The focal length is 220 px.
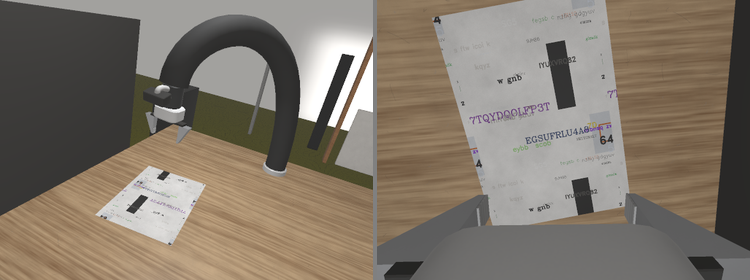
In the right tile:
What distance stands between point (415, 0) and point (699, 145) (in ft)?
1.352

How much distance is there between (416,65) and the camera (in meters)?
0.271

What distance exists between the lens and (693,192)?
0.326m

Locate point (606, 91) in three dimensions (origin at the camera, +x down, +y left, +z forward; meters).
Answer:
(-0.065, -0.057, 0.287)

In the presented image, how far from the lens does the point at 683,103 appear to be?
0.296m

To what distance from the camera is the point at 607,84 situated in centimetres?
28.6

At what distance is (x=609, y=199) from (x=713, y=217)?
0.550 feet

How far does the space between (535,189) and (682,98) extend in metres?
0.240

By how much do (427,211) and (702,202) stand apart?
1.349 ft

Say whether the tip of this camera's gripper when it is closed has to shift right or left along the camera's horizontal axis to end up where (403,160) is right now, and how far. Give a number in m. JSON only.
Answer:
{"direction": "left", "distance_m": 0.216}

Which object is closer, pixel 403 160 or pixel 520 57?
pixel 520 57

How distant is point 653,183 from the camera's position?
320 millimetres

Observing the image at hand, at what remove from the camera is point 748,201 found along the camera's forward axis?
1.888 ft

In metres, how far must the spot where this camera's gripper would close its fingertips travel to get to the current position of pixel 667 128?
0.239

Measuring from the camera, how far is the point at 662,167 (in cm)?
31.5

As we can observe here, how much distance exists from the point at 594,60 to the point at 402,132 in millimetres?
271

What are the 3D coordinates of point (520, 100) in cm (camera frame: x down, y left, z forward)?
(-5.3, 5.7, 28.5)

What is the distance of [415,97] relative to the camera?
279 mm

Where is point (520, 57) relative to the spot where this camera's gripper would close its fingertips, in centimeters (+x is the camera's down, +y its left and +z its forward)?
(-14.1, 5.1, 15.1)

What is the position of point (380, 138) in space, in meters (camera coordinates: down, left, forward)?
(-0.003, 0.244, 0.289)

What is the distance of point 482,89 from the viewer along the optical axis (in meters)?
0.280

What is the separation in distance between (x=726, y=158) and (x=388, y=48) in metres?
0.811

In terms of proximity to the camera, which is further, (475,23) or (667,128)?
(667,128)
